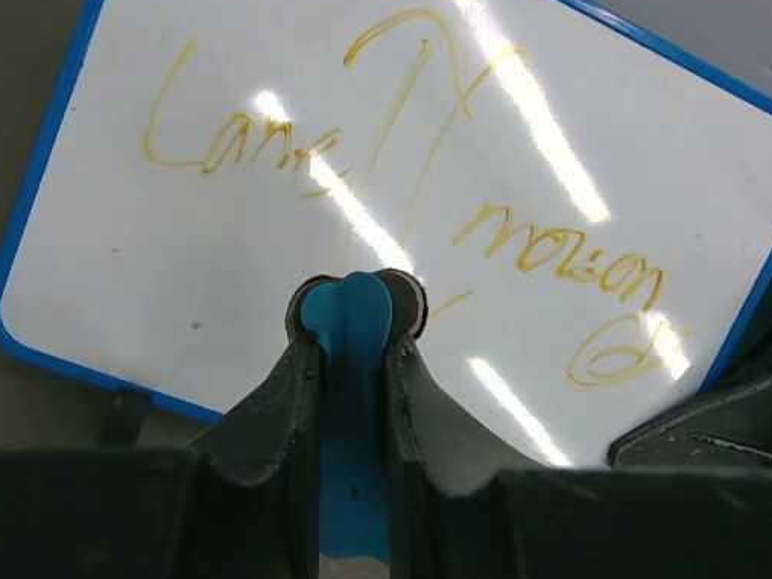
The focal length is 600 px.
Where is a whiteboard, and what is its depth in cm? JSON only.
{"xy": [307, 91], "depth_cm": 21.7}
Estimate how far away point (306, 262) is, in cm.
23.1
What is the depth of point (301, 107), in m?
0.217
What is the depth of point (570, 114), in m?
0.233
